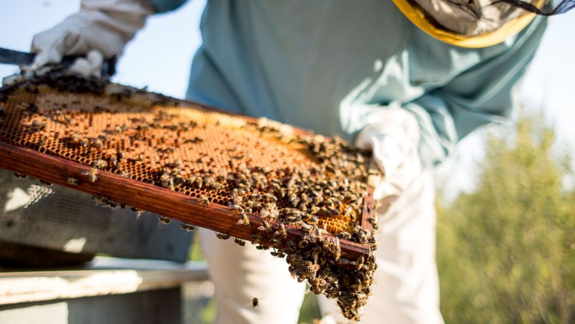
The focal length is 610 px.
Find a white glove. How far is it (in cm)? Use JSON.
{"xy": [392, 150], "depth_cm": 105.3}
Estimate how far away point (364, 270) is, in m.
0.82
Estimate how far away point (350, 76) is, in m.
1.17
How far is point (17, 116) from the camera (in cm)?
94.0
